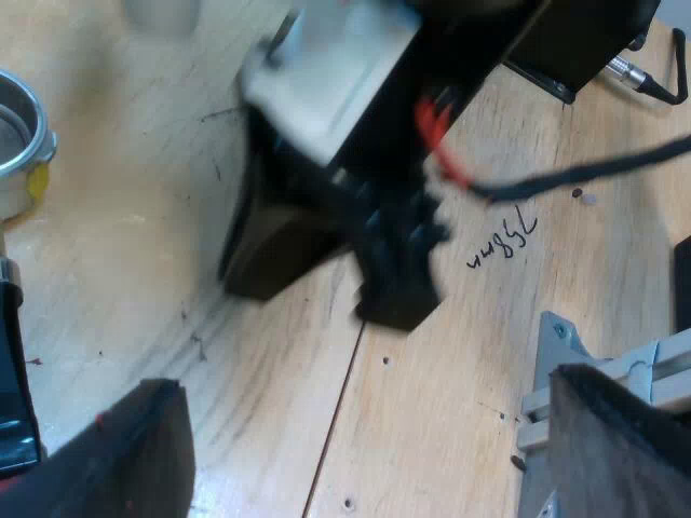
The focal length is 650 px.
Which is at a greater distance from the camera, the spot at (429,126) or the spot at (427,364)?
spot at (427,364)
Depth of the spot at (315,439) from the viewer? I need it in meters. Round it. Just the number.
0.29
How far away does the wooden table located at (270,421) sit from the point where this was shot? I need it in meters. Round it. Just the number.
0.28
Find the depth of the black box located at (583,38). I need it in meters. Round it. Just the number.
0.43
